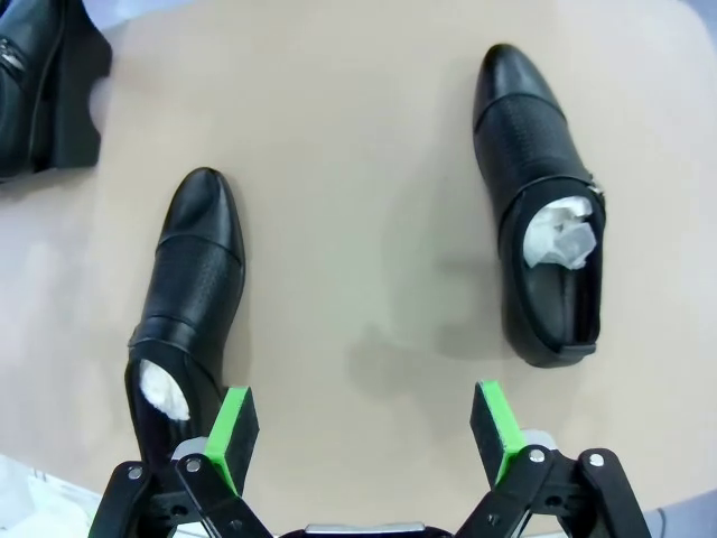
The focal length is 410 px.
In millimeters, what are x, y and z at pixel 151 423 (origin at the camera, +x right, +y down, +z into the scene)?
(-165, 116, 282)

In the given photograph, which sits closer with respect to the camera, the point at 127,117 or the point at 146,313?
the point at 146,313

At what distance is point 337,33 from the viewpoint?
13.98 inches

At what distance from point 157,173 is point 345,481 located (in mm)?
351

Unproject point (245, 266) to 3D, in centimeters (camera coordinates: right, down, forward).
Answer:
(-10.1, -1.0, 35.6)

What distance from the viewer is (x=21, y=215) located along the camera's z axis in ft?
1.306

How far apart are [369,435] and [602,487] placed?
0.283 meters

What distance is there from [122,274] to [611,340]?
0.479 metres

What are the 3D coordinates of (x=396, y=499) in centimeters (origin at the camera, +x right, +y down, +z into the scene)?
(3.4, 20.3, 33.4)

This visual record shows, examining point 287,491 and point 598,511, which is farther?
point 287,491

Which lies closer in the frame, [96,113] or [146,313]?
[146,313]

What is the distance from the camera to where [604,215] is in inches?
9.95

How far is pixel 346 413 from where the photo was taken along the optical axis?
1.121ft

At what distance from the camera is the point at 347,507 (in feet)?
1.110

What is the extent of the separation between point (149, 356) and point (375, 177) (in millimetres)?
234

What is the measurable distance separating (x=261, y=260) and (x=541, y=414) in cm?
28.4

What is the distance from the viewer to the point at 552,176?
0.242 meters

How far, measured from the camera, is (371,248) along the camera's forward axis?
34.4 centimetres

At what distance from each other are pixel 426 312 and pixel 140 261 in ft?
0.924

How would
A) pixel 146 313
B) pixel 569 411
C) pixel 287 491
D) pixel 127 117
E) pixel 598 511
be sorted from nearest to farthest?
pixel 598 511
pixel 146 313
pixel 569 411
pixel 287 491
pixel 127 117

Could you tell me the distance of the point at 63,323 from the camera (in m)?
0.382

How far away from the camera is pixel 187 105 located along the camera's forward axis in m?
0.371

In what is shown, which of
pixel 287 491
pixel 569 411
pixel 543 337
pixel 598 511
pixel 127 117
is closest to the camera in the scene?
pixel 598 511
